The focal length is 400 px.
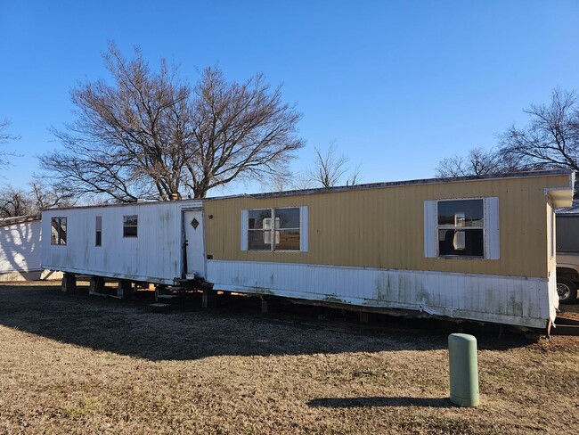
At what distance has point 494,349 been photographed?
19.9ft

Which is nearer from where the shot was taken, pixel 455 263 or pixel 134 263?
pixel 455 263

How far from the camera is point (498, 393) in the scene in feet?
14.5

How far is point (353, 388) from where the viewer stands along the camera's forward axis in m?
4.59

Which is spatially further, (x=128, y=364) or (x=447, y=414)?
(x=128, y=364)

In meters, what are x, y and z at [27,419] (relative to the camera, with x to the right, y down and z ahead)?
(-2.49, 1.92, 3.79)

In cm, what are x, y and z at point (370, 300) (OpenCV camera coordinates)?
(151, 156, 747)

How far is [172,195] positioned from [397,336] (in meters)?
8.41

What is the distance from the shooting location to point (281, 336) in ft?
23.1

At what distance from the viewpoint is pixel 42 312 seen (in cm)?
964

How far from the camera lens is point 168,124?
21203 mm

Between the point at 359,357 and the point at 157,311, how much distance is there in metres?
5.55

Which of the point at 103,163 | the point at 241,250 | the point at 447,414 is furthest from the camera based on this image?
the point at 103,163

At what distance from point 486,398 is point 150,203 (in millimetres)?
9204

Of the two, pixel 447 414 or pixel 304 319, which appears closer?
pixel 447 414

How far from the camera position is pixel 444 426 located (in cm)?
360

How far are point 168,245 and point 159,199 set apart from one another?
1167 centimetres

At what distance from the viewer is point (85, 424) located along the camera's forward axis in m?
3.69

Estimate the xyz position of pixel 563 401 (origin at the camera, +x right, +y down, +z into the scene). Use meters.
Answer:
(2.90, 1.95, 4.22)

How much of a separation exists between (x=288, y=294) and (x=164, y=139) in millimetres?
15170

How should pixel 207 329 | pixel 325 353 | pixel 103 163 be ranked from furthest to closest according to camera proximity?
1. pixel 103 163
2. pixel 207 329
3. pixel 325 353

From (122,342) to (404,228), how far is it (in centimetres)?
521

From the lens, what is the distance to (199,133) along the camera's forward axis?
71.3 ft
